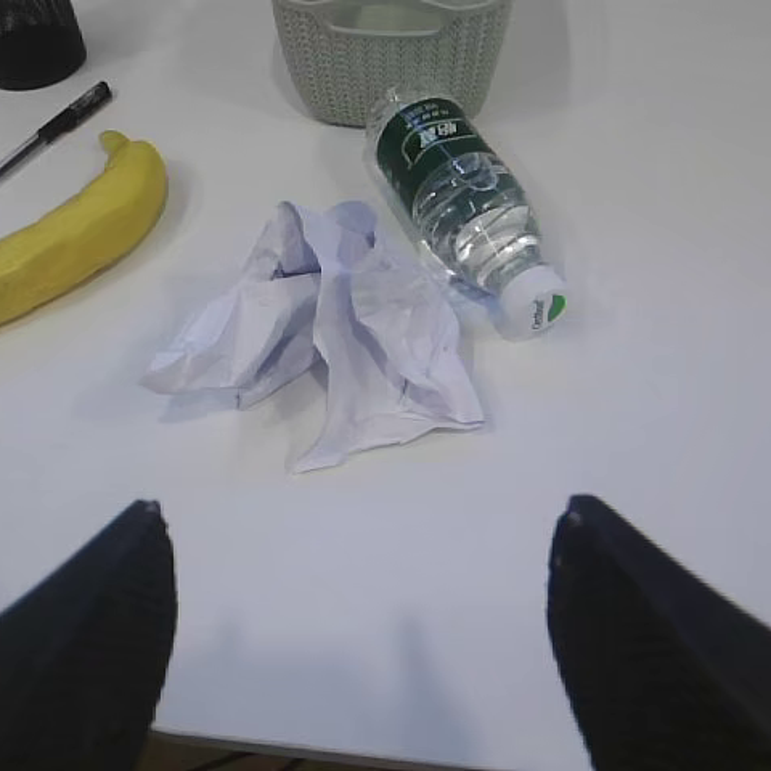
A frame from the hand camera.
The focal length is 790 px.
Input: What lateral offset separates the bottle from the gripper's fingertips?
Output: right 0.063 m
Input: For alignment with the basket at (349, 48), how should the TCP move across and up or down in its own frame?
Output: right 0.003 m and up 0.044 m
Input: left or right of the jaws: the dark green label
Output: right
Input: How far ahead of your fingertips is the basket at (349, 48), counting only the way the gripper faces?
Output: 0.410 m
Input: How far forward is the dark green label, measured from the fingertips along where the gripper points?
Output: 0.349 m
